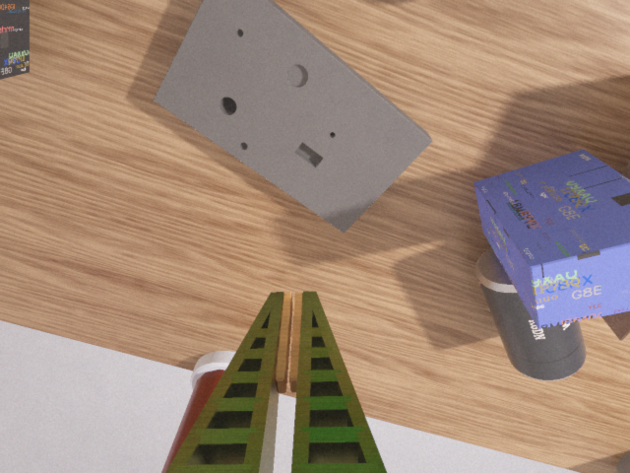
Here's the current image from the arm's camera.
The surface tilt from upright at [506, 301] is 53°.
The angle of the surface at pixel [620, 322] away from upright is 0°.
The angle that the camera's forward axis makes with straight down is 32°.
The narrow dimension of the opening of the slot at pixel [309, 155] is 0.01 m.
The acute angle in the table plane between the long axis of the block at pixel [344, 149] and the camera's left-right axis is 37°.
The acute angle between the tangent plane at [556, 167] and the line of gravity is 0°.
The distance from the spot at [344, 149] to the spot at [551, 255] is 0.15 m.
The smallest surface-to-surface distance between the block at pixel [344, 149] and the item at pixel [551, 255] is 0.06 m.
